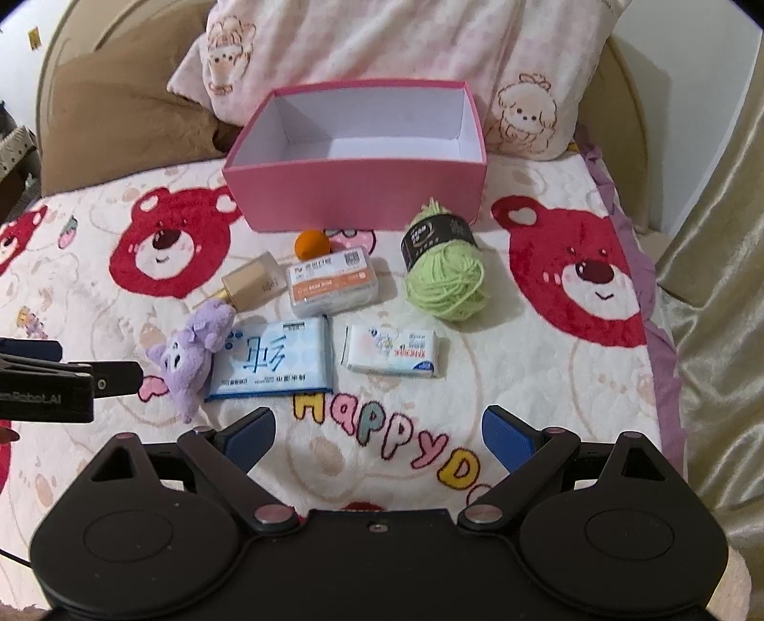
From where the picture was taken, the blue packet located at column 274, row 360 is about 302 mm away.
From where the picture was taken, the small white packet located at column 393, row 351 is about 309 mm away.
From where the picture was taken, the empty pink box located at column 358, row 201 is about 357 mm away.
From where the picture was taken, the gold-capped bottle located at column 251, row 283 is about 339 mm away.
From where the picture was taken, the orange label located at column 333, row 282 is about 327 mm away.
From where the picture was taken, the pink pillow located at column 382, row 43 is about 378 mm away.
